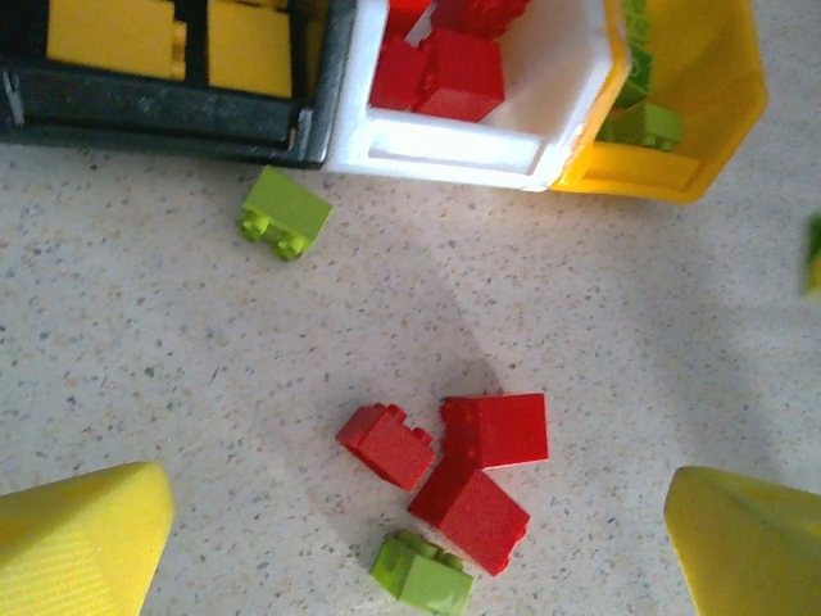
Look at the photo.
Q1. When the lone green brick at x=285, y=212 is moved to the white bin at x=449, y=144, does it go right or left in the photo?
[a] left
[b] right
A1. b

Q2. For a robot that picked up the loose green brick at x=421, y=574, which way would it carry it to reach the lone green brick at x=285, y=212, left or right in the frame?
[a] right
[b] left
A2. b

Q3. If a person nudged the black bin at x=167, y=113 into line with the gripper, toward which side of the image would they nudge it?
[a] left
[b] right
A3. b

